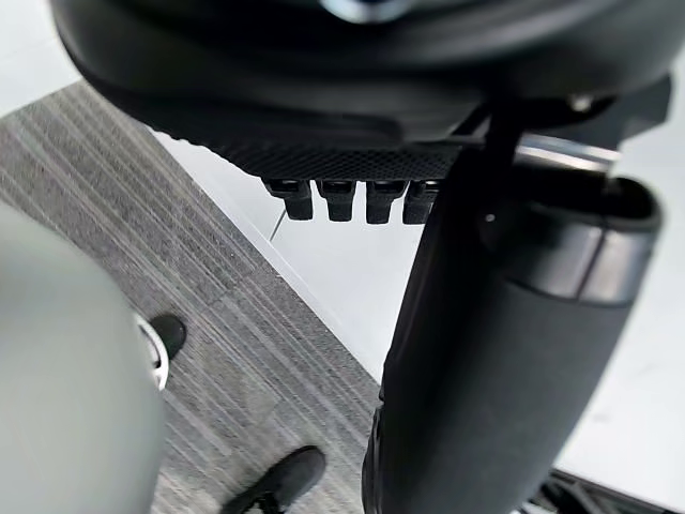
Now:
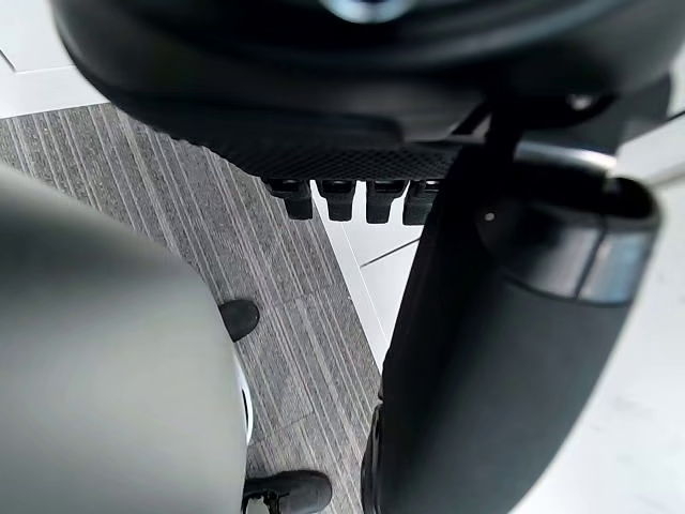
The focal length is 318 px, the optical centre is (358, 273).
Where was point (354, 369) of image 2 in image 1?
[310, 343]
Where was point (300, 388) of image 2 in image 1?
[260, 382]
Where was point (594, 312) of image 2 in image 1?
on the gripper
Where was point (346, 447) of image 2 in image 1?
[327, 418]
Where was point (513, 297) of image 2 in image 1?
on the gripper
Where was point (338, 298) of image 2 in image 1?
[266, 280]
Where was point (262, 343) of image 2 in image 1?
[202, 354]
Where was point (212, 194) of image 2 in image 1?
[78, 220]
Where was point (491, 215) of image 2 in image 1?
on the gripper
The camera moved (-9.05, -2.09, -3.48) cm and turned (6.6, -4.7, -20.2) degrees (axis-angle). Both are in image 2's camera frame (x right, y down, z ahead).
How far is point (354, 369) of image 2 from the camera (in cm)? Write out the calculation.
Match in image 1: (310, 343)
Lens distortion: small
Corrected for the turn = (310, 343) rotated by (-6.6, 4.7, 20.2) degrees = (307, 364)
Disparity in x = 307 − 354 = -47 px
Pixels from centre = 307 − 358 = -51 px
Depth = (focal length × move right − pixels from centre × move ahead) ÷ disparity = (318 × (-9.05) − (-51) × (-3.48)) ÷ (-47) = (-2877.9 − 177.48) ÷ (-47) = -3055.38 ÷ (-47) = 65.0 cm
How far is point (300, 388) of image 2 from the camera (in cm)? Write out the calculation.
Match in image 1: (260, 382)
Lens distortion: small
Corrected for the turn = (260, 382) rotated by (-6.6, 4.7, 20.2) degrees = (246, 383)
Disparity in x = 246 − 300 = -54 px
Pixels from centre = 246 − 358 = -112 px
Depth = (focal length × move right − pixels from centre × move ahead) ÷ disparity = (318 × (-9.05) − (-112) × (-3.48)) ÷ (-54) = (-2877.9 − 389.76) ÷ (-54) = -3267.66 ÷ (-54) = 60.5 cm
